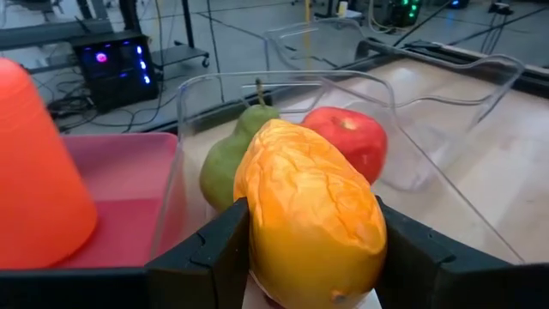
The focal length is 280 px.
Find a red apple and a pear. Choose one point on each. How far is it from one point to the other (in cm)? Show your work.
Red apple: at (352, 130), depth ≈ 21.0 cm
Pear: at (226, 154), depth ≈ 21.7 cm
Offset across the image ≈ 9.8 cm
Depth offset = 21.7 - 21.0 = 0.7 cm
Total distance = √(offset across the image² + depth offset²) = √(9.8² + 0.7²) = 9.8 cm
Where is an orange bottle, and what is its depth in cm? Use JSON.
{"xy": [48, 215], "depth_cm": 19.0}
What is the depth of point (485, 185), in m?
0.293
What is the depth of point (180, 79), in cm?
256.6
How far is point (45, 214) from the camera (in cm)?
18.8
